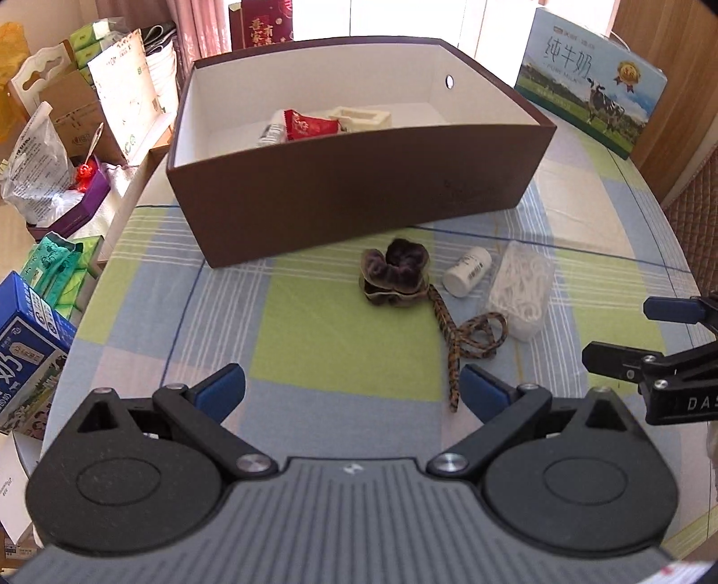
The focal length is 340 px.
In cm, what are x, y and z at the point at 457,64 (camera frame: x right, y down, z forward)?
(14.2, -30.0, 36.5)

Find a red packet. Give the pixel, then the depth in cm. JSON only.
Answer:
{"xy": [310, 124], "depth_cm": 35.1}

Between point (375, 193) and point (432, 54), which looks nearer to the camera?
point (375, 193)

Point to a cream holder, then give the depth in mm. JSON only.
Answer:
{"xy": [359, 118], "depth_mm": 387}

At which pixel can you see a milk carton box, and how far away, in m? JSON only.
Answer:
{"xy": [588, 77], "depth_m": 0.408}

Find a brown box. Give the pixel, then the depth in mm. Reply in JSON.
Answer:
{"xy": [359, 193], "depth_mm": 269}

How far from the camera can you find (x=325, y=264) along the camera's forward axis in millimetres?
305

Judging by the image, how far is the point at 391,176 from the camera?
0.861ft

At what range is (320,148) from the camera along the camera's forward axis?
21.8 cm

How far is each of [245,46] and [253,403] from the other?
564 millimetres

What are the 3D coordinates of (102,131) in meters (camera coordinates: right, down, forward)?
(-0.794, -0.489, 0.753)

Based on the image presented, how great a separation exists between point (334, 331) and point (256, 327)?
2.55 inches

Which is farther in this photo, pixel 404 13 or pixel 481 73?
pixel 404 13

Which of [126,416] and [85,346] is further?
[85,346]

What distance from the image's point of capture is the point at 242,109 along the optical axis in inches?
15.62

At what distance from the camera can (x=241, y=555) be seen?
3.6cm

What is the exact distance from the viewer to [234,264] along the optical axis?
11.81 inches

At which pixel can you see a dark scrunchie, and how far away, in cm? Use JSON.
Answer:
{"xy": [395, 274], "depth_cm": 25.7}

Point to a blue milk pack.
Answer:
[27, 351]

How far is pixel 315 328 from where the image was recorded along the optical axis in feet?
0.885

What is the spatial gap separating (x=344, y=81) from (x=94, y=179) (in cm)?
78.1

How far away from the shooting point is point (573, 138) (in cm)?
47.4

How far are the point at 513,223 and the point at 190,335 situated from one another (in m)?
0.350
